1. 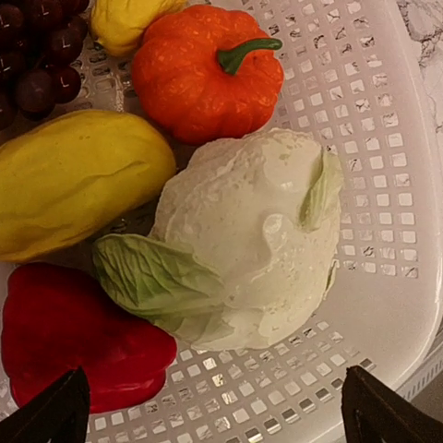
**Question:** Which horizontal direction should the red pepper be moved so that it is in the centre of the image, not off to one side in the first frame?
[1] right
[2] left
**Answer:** 1

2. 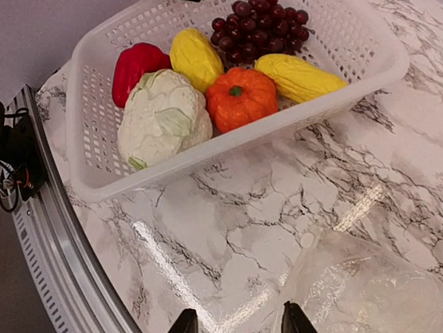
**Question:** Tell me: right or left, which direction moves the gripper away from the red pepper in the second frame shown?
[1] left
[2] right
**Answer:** 2

